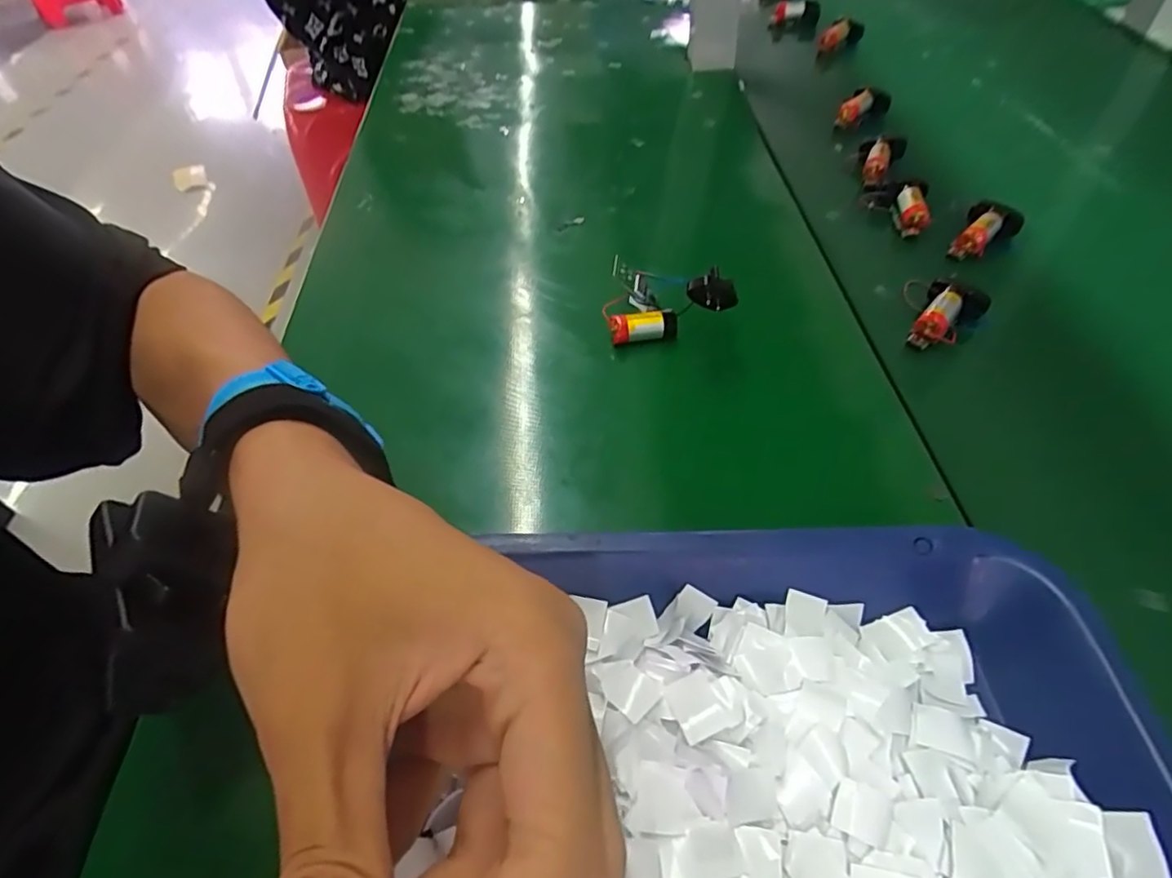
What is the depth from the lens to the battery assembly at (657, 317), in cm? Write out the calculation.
Edges: (606, 303), (737, 302)
Real size across the line of sight ≈ 7.3 cm
Size in pixels = sqrt((737 - 606)^2 + (303 - 302)^2) = 131 px
Focal length ≈ 610 px
Distance = focal length * real size / size in pixels = 610 * 7.3 / 131 = 34.0 cm
